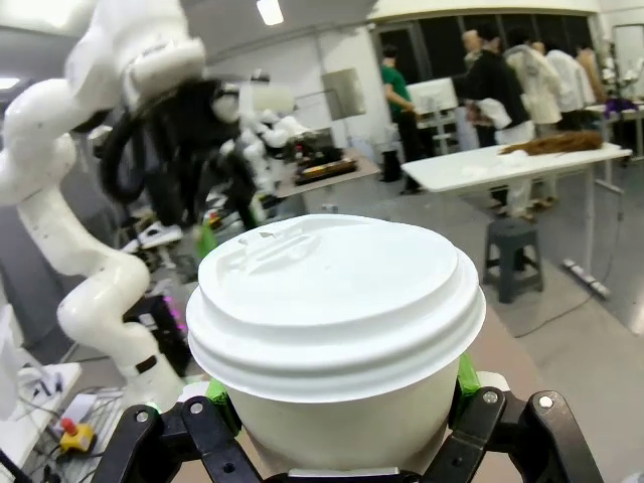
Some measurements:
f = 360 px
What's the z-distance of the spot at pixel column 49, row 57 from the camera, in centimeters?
around 236.4 cm
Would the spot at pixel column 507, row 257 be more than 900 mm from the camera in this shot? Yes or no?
yes
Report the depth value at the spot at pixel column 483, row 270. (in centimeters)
around 252.0 cm
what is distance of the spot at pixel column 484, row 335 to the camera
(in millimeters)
around 600 mm
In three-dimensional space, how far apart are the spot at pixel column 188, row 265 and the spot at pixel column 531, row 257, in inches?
around 95.3 in
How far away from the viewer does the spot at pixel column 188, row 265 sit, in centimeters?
around 239.4 cm
